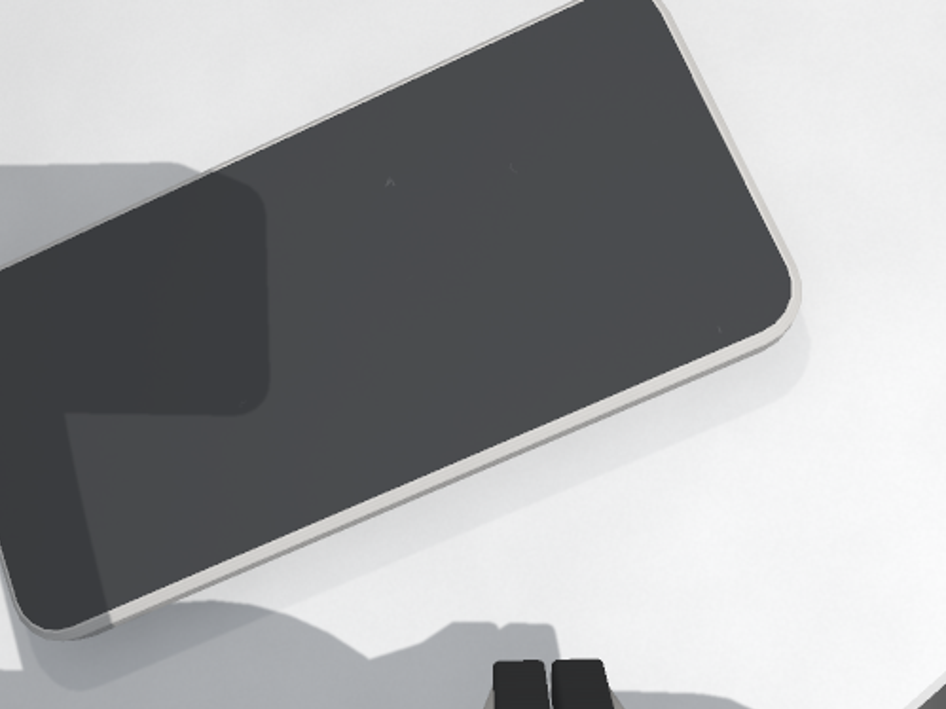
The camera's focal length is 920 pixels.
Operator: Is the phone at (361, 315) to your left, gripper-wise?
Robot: yep
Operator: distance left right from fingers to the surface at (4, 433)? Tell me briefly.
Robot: Around 98 mm left.
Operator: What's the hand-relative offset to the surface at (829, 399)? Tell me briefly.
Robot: The move is 50 mm right, 37 mm up and 28 mm forward.
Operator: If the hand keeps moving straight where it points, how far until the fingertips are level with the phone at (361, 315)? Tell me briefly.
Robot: Still 40 mm.
